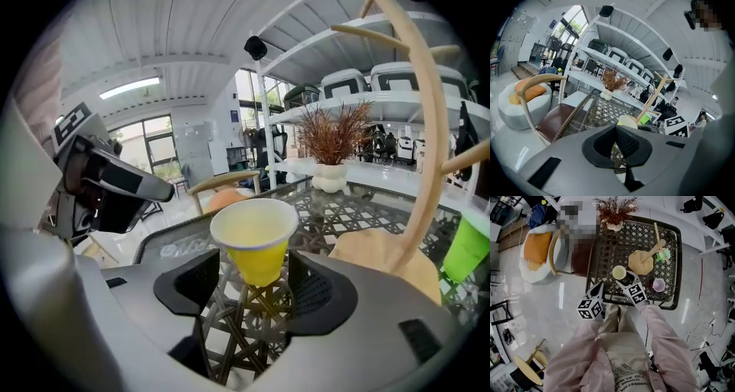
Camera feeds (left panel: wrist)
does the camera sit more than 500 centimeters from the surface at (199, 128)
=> no
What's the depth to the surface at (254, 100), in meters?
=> 3.855 meters
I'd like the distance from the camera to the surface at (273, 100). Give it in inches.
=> 168.3 inches
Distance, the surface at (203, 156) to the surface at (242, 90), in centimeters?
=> 299.0 centimeters
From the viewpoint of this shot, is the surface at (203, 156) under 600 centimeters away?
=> yes
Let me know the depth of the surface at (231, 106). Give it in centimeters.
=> 341.9 centimeters
